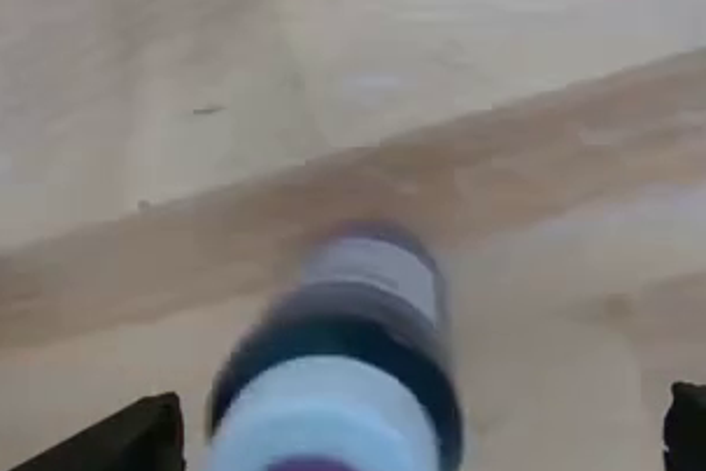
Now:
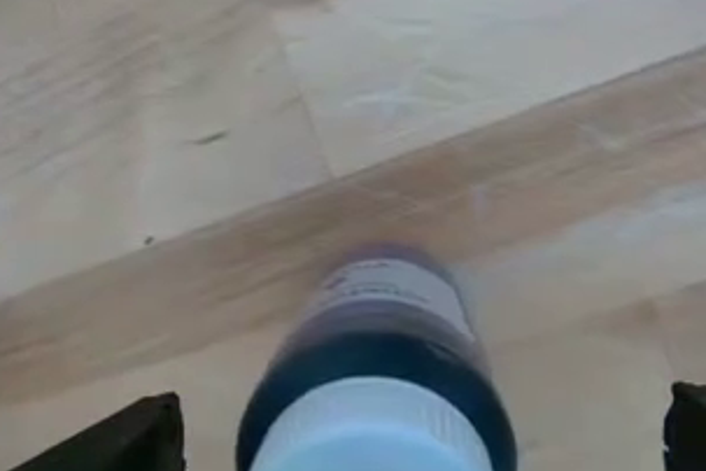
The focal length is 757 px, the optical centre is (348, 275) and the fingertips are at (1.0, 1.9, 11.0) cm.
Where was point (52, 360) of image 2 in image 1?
[49, 311]
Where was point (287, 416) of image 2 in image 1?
[254, 386]
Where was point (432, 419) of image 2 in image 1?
[384, 399]
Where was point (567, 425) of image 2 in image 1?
[532, 404]
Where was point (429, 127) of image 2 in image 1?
[421, 111]
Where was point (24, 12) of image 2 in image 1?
out of view
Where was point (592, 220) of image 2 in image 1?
[574, 211]
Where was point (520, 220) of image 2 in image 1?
[503, 206]
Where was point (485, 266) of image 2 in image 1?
[466, 249]
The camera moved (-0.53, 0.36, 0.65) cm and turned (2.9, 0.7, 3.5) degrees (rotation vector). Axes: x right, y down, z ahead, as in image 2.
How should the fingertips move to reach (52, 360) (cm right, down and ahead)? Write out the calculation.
Same point in image 1: (49, 311)
Lens distortion: small
Corrected for the turn = (49, 311) rotated by (-2.9, -0.7, -3.5) degrees = (41, 368)
Disparity in x = 41 - 52 = -11 px
Pixels from centre = 41 - 348 = -307 px
Depth = (focal length · move right - pixels from centre · move ahead) / disparity = (757 · (-0.53) - (-307) · 0.65) / (-11) = (-401.21 - (-199.55)) / (-11) = -201.66 / (-11) = 18.3 cm
Right of the camera = (x - centre x) · depth / focal length = (52 - 348) · 18.3 / 757 = -7.2 cm
Down from the camera = (y - centre y) · depth / focal length = (360 - 275) · 18.3 / 757 = 2.1 cm
Offset = (right, down, depth) - fingertips = (-7.2, 2.1, 18.3) - (1.0, 1.9, 11.0) = (-8.2, 0.2, 7.3) cm
Between the fingers? no
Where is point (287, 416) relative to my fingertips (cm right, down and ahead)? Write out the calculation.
Same point in image 1: (254, 386)
Lens distortion: small
Corrected for the turn = (254, 386) rotated by (-2.9, -0.7, -3.5) degrees = (252, 432)
Disparity in x = 252 - 287 = -35 px
Pixels from centre = 252 - 348 = -96 px
Depth = (focal length · move right - pixels from centre · move ahead) / disparity = (757 · (-0.53) - (-96) · 0.65) / (-35) = (-401.21 - (-62.4)) / (-35) = -338.81 / (-35) = 9.7 cm
Right of the camera = (x - centre x) · depth / focal length = (287 - 348) · 9.7 / 757 = -0.8 cm
Down from the camera = (y - centre y) · depth / focal length = (416 - 275) · 9.7 / 757 = 1.8 cm
Offset = (right, down, depth) - fingertips = (-0.8, 1.8, 9.7) - (1.0, 1.9, 11.0) = (-1.8, -0.1, -1.3) cm
Between the fingers? yes
